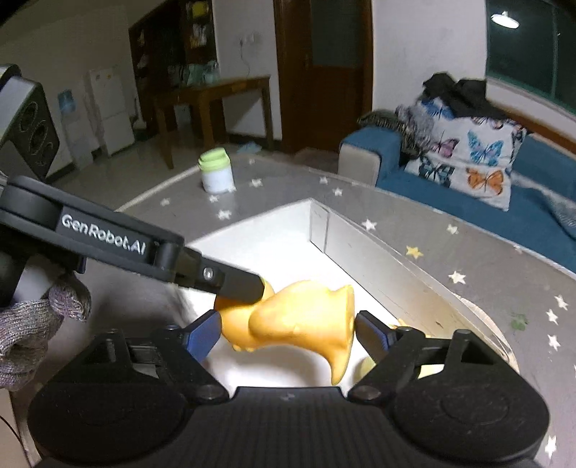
Question: Is the distance from the camera to the spot at column 80, row 123 greater than the distance to the spot at column 289, row 150?
A. Yes
B. No
Answer: A

Question: If you stretched a string from the spot at column 80, row 123 straight to the spot at column 237, row 336, how long would it be?
A. 1003 centimeters
B. 465 centimeters
C. 2164 centimeters
D. 4667 centimeters
Answer: B

Question: In terms of distance from the camera, does the spot at column 516, row 201 exceed the spot at column 152, row 357?
A. No
B. Yes
Answer: B

Question: the spot at column 297, row 239 further than 73 centimeters from cam
A. No
B. Yes
Answer: A

Question: please estimate depth for the spot at column 144, row 46
A. 1273 centimeters
B. 593 centimeters
C. 276 centimeters
D. 2734 centimeters
Answer: C

Question: need distance the spot at column 152, row 357 to the spot at column 289, row 150
A. 397 centimeters
B. 252 centimeters
C. 625 centimeters
D. 160 centimeters
Answer: B

